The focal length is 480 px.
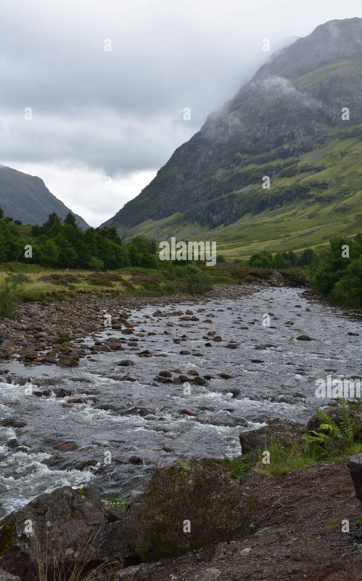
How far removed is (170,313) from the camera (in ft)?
169

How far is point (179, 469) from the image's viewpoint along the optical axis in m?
8.89

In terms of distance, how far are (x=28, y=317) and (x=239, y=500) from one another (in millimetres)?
33243

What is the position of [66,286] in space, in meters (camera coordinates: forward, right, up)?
(61.63, -14.73, 0.53)

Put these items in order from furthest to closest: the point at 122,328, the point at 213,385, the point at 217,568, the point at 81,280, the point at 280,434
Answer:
the point at 81,280, the point at 122,328, the point at 213,385, the point at 280,434, the point at 217,568

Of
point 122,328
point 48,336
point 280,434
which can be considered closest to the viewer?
point 280,434

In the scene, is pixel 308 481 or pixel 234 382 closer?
pixel 308 481

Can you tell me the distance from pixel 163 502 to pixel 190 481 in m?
0.61

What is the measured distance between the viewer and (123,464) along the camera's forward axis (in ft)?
43.8

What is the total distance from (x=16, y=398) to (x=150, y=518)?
1290cm

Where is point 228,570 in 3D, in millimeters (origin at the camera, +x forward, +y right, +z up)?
(6543, 638, -3785)

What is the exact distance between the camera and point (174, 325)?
141 feet

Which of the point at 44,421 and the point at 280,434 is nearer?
the point at 280,434

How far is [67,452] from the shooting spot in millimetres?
14153

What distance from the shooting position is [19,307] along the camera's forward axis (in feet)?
139

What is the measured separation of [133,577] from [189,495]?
4.71 ft

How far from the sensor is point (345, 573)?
576 cm

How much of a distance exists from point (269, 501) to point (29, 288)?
47432mm

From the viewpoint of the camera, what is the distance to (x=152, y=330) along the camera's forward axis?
39.6m

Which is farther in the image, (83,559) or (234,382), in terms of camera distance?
(234,382)

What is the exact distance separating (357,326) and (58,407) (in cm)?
3340

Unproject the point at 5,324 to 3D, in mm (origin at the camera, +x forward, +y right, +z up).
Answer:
(34391, -12625, -2432)

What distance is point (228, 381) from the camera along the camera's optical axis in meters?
23.4
